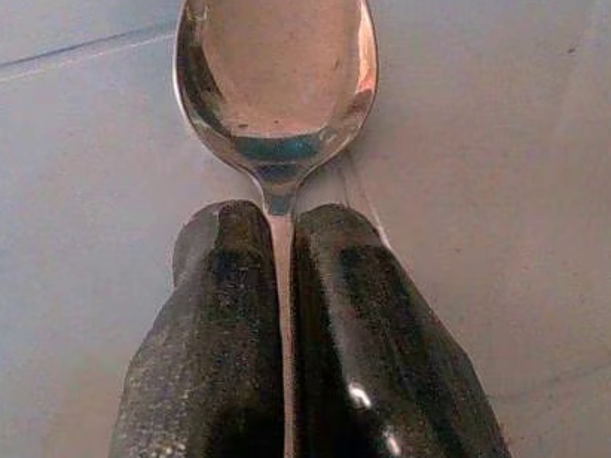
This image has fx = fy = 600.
What depth would a depth sensor at the camera report for point (159,431)?
a. 5.5 cm b. 11.6 cm
a
How far is point (176,356) from me, looking through this camera?
a. 3.2 cm b. 6.1 cm
b
how far away is point (92,388) from the camera in this shot
a. 4.6 cm b. 41.0 cm c. 19.8 cm d. 9.6 cm
d
What depth would a depth sensor at the camera report for point (26,281)?
a. 2.3 cm b. 5.0 cm c. 10.7 cm d. 22.8 cm
c
What's the additional depth of point (131,2) compared with point (269,379)?
a. 9.0 cm b. 4.3 cm
a
At what distance from the camera does point (425,73) appear?
a. 13.8 cm b. 6.6 cm
a
Between point (131,2) and point (176,356), what's the distance?
a. 12.1 cm b. 3.2 cm c. 6.2 cm
a
